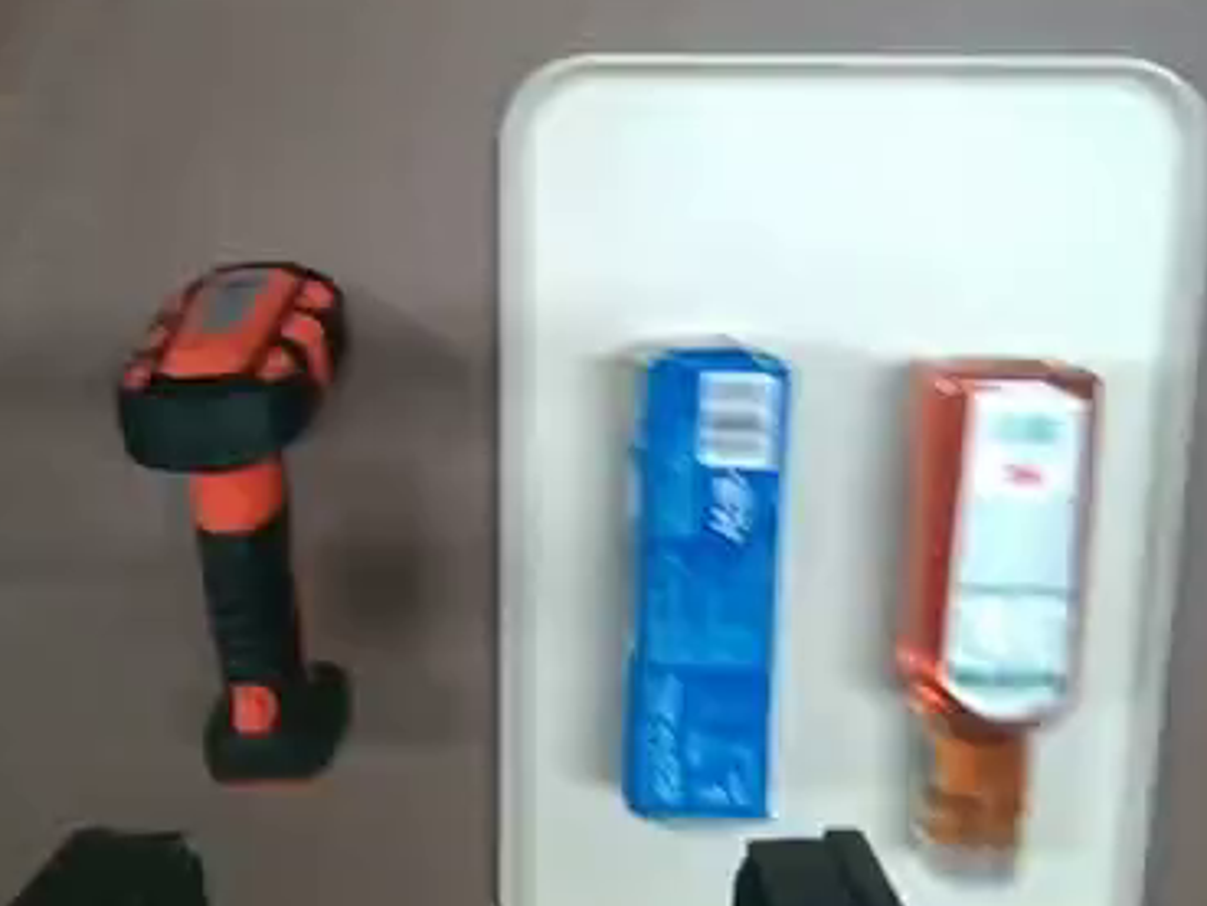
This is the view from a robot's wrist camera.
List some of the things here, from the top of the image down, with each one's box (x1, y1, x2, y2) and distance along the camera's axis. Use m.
1. orange black power drill: [118, 265, 350, 785], 0.435 m
2. blue box: [625, 343, 792, 821], 0.451 m

